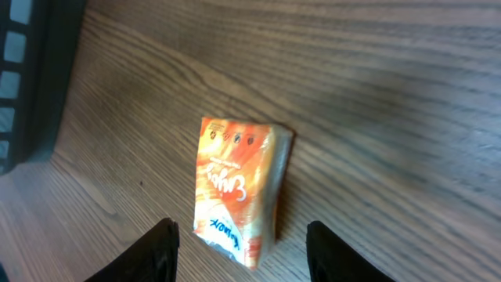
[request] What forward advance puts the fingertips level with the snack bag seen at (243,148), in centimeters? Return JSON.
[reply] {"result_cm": 4.6}
